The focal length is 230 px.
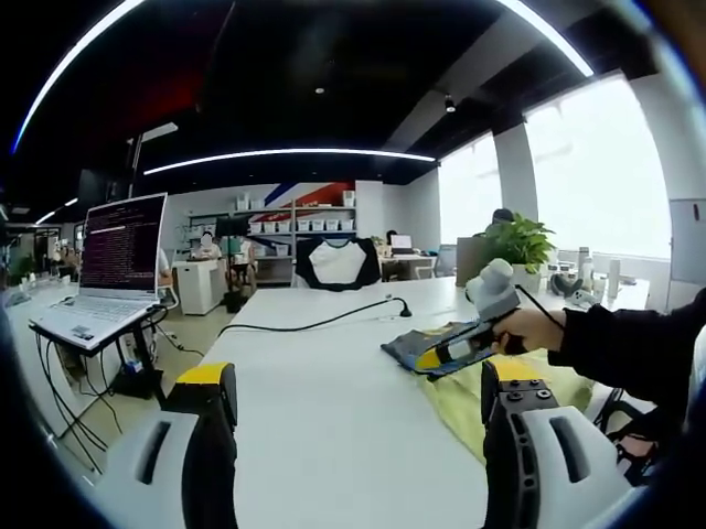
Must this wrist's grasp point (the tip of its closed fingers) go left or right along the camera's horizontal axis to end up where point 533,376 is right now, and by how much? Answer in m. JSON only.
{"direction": "right", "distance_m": 0.079}

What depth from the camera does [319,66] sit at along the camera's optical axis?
6.058ft

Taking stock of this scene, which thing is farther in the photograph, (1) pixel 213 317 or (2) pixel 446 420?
(1) pixel 213 317

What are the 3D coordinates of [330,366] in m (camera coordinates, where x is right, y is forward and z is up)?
(-0.057, 0.400, -0.197)

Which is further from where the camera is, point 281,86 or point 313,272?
point 281,86

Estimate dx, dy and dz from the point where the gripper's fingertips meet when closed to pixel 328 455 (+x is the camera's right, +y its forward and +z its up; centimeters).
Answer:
(-3.3, 6.2, -16.3)

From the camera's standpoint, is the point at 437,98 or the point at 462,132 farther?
the point at 462,132

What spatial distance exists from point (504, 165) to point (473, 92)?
3.709 feet

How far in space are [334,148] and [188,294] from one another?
133.06 inches

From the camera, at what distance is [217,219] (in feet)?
11.139

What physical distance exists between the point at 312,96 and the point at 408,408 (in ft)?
10.797

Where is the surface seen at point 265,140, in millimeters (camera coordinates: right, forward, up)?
(-1741, 3547, 2202)

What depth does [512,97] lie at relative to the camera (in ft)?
6.167

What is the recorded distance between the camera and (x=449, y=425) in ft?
0.724

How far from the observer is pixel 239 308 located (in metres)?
3.267

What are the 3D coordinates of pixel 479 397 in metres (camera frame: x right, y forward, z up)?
(0.175, 0.266, -0.201)

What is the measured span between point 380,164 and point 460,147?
2.003m

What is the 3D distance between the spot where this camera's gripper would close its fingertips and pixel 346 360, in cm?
33.0

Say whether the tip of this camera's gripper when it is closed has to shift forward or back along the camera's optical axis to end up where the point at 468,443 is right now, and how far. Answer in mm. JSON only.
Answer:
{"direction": "forward", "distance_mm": 59}

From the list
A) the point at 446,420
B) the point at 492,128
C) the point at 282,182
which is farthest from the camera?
the point at 282,182

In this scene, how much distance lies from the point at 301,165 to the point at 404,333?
5.133 metres

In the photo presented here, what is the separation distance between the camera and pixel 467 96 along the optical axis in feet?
6.921

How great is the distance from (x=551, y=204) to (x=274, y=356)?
2.989m

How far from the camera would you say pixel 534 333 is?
0.769ft

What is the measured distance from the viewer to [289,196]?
17.479 feet

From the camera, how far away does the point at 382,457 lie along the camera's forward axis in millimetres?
183

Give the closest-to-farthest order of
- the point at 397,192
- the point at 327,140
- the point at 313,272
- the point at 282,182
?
the point at 313,272
the point at 327,140
the point at 282,182
the point at 397,192
